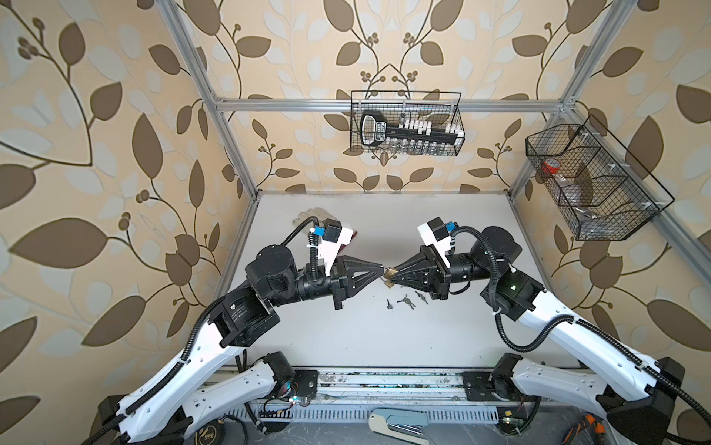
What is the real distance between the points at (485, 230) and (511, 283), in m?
0.12
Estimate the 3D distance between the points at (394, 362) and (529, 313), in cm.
46.0
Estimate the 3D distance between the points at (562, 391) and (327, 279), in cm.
50.5
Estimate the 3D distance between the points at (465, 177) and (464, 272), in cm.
78.5
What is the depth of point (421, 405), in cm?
72.4
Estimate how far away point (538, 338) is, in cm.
45.4
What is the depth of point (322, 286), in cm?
46.8
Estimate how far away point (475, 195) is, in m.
1.22
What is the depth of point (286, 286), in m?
0.43
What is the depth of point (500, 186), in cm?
124.9
